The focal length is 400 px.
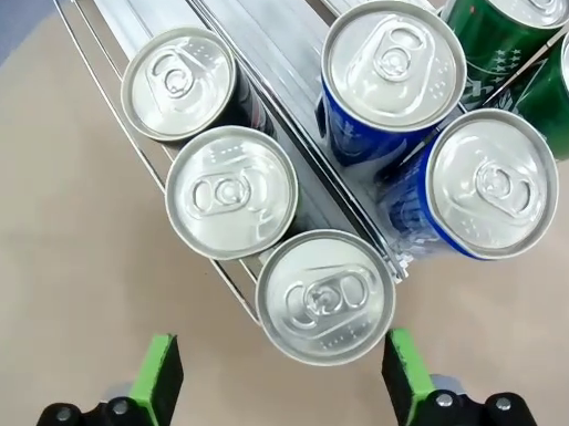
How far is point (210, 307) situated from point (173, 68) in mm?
178

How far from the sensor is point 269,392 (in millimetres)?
272

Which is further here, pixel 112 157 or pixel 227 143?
pixel 112 157

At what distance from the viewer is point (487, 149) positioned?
12.3 cm

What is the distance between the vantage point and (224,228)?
0.149 meters

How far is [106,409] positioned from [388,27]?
154mm

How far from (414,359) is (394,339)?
1.7 cm

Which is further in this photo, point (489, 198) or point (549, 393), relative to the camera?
point (549, 393)

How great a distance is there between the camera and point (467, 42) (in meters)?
0.158

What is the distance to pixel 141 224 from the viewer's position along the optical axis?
0.288 meters

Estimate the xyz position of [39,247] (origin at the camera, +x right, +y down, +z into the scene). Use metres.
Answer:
(-0.212, 0.029, 0.299)

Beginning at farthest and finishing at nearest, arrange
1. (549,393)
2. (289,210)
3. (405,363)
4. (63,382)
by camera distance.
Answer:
(63,382)
(549,393)
(289,210)
(405,363)

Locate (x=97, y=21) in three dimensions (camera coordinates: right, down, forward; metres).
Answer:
(-0.166, -0.171, 0.300)

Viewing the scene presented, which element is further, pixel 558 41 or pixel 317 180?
pixel 317 180

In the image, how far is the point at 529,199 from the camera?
122 millimetres

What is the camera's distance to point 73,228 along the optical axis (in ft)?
0.969

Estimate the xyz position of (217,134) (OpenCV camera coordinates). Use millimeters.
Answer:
(-26, -31, 152)

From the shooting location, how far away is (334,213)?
0.873ft

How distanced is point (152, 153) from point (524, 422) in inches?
11.12

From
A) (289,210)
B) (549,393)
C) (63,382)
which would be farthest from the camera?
(63,382)

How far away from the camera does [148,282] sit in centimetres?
28.6

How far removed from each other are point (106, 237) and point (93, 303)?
0.056m

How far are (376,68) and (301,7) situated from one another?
0.591 ft
